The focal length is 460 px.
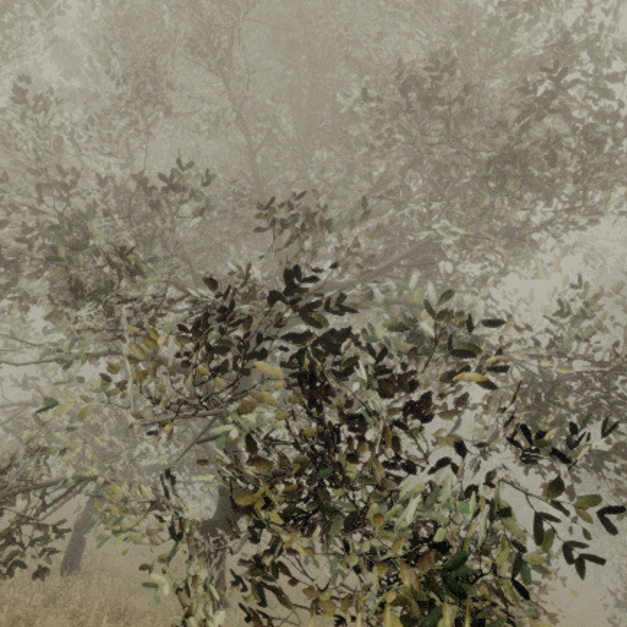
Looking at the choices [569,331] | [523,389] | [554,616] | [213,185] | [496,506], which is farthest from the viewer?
[213,185]

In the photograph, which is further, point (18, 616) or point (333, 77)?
point (333, 77)

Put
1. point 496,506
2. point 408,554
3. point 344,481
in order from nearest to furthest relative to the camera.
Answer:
point 408,554
point 496,506
point 344,481

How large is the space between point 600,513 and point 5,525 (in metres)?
17.9

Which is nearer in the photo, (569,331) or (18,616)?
(569,331)

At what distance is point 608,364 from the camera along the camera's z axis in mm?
5596

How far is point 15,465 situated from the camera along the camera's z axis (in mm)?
7872

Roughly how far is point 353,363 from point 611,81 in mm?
4754

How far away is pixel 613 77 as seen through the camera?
5.32 m

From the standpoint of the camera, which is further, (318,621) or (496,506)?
(318,621)

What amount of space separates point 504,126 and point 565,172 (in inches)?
71.0

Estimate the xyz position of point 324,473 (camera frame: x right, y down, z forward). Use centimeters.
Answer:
(7, 114, 346)

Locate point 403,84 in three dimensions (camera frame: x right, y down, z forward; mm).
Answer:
(1210, -3094, 6024)

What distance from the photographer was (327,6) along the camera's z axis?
27.2 feet

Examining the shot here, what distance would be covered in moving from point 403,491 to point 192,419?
24.5 feet

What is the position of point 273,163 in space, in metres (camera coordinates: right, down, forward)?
(-0.91, -3.43, 10.27)

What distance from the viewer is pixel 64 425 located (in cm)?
599

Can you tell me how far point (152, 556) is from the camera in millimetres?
15135

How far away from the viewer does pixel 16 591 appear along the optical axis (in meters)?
8.94

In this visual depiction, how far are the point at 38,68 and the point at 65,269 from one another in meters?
11.6

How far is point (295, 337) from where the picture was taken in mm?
3740

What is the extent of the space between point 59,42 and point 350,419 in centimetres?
1408

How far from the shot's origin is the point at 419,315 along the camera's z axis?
4274 mm
